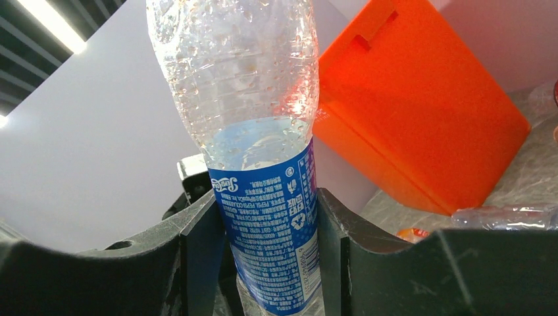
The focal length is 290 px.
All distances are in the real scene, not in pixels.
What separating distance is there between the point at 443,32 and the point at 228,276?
19.51 inches

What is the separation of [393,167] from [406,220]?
0.193m

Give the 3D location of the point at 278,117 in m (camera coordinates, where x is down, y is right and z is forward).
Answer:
(-0.014, -0.002, 0.099)

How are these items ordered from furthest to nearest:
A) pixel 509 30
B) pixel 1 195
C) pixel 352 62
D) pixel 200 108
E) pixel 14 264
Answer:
1. pixel 1 195
2. pixel 509 30
3. pixel 352 62
4. pixel 200 108
5. pixel 14 264

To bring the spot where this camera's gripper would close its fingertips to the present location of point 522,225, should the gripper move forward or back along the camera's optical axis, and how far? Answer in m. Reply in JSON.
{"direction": "forward", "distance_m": 0.215}

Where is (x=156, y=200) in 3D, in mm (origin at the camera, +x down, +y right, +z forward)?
(114, -333, 740)

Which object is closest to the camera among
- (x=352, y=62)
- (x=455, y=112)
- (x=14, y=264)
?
(x=14, y=264)

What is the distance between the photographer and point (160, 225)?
0.092m

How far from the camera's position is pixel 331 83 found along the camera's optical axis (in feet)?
1.394

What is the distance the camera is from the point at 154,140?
2.426 feet

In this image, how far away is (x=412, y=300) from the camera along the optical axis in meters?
0.041

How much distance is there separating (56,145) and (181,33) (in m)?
0.811

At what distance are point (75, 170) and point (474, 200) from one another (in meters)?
0.883

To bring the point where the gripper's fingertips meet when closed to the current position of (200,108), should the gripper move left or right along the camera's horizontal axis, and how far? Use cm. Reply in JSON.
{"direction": "left", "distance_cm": 2.3}

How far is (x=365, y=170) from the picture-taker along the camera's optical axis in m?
0.634

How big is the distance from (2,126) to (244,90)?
89.5 cm

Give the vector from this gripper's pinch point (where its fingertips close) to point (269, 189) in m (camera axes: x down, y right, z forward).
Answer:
(-0.007, 0.000, -0.046)

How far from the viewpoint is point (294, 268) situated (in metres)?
0.119

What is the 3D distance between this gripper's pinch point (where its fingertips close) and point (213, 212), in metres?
0.043

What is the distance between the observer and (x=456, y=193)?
48.9 cm

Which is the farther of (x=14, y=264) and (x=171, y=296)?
(x=171, y=296)

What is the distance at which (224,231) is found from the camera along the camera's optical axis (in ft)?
0.419

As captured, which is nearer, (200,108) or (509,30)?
(200,108)

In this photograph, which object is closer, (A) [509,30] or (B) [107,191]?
(A) [509,30]

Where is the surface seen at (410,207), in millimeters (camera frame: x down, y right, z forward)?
(115, 287, 643)

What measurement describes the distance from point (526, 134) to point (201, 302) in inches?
25.17

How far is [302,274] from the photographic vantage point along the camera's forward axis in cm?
12.2
